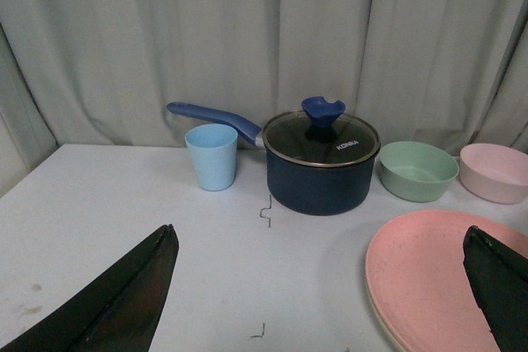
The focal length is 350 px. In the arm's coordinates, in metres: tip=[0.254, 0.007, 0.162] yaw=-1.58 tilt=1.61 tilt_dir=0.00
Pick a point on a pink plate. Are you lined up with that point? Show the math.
Pink plate: at (427, 308)
Spot straight below the gripper: below the picture
Gap right in the picture: about 0.149 m
Gap up in the picture: about 0.164 m
Picture right, in the arm's axes = (cos(yaw), sin(yaw)) = (cos(-1.58), sin(-1.58)) = (-0.009, -1.000)
Picture up, in the arm's axes = (-sin(yaw), cos(yaw)) = (1.000, -0.009)
Move = gap right * picture right + gap up * picture up = 0.149 * (-0.009, -1.000) + 0.164 * (1.000, -0.009) = (0.163, -0.150) m
Target = tip + move = (0.254, 0.007) + (0.163, -0.150) = (0.417, -0.143) m
Length of the move = sqrt(0.163^2 + (-0.150)^2) = 0.222 m
Lined up (within 0.02 m)? 0.222 >= 0.02, so no
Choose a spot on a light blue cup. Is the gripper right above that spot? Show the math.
Light blue cup: at (217, 153)
Spot straight below the gripper: below the picture
Gap right in the picture: about -0.093 m
Gap up in the picture: about 0.358 m
Picture right, in the arm's axes = (cos(yaw), sin(yaw)) = (cos(-1.58), sin(-1.58)) = (-0.009, -1.000)
Picture up, in the arm's axes = (-sin(yaw), cos(yaw)) = (1.000, -0.009)
Move = gap right * picture right + gap up * picture up = -0.093 * (-0.009, -1.000) + 0.358 * (1.000, -0.009) = (0.359, 0.090) m
Target = tip + move = (0.254, 0.007) + (0.359, 0.090) = (0.613, 0.097) m
Length of the move = sqrt(0.359^2 + 0.090^2) = 0.370 m
Lined up (within 0.02 m)? 0.370 >= 0.02, so no
